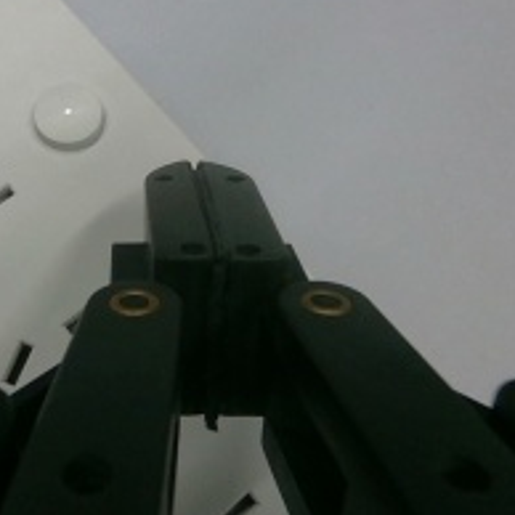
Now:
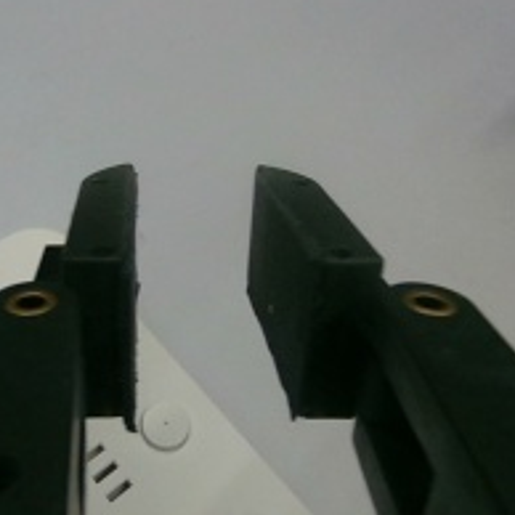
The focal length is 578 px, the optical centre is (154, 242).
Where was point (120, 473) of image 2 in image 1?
hidden
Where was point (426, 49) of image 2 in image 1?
out of view
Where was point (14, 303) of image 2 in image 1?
on the gripper
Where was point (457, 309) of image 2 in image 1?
on the gripper
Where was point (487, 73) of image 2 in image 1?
out of view
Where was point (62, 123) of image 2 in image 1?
out of view
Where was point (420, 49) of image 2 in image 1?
out of view
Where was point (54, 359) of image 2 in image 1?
on the gripper
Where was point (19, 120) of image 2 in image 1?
out of view
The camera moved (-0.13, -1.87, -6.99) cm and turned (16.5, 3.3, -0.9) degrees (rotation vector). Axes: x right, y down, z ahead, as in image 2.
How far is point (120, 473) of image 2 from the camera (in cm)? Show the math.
In image 1: hidden, so can't triangulate
Estimated depth ~ 16.4 cm
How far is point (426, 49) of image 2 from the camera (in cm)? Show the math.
In image 1: out of view, so can't triangulate
Estimated depth ~ 36.3 cm
